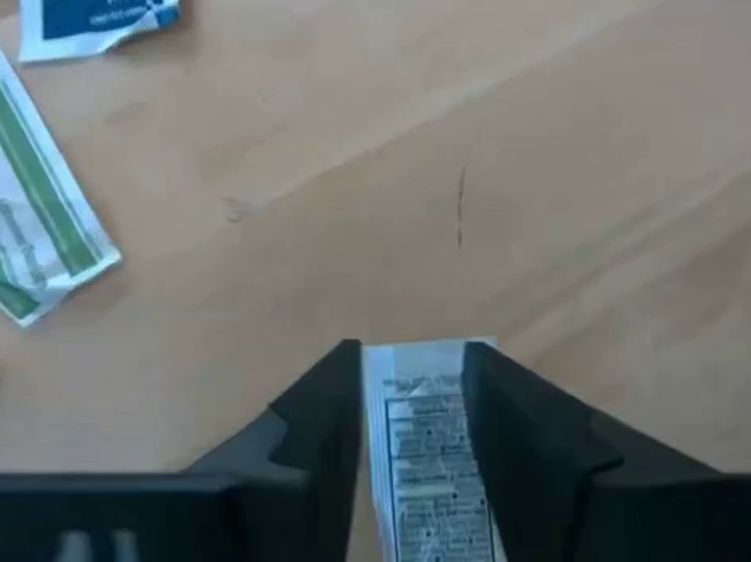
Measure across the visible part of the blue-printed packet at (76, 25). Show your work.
True span ≈ 4.2 cm
Edges: (21, 25), (168, 25)
Span in the image = 168 − 21 = 147 px
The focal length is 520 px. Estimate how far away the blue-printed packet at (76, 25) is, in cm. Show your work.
Depth = focal length × true span / span in the image = 520 × 4.2 / 147 = 14.9 cm
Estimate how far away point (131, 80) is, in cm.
13.8
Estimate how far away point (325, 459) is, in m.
0.062
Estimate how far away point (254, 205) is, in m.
0.131
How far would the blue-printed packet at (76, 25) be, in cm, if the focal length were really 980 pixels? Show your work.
Depth = focal length × true span / span in the image = 980 × 4.2 / 147 = 28.0 cm
